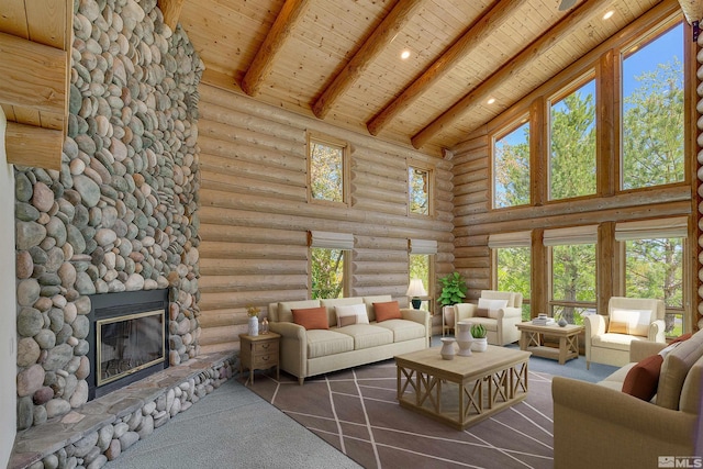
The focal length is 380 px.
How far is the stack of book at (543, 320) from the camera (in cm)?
612.5
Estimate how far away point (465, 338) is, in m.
4.062
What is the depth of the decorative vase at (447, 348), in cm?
393.2
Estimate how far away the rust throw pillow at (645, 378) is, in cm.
232.6
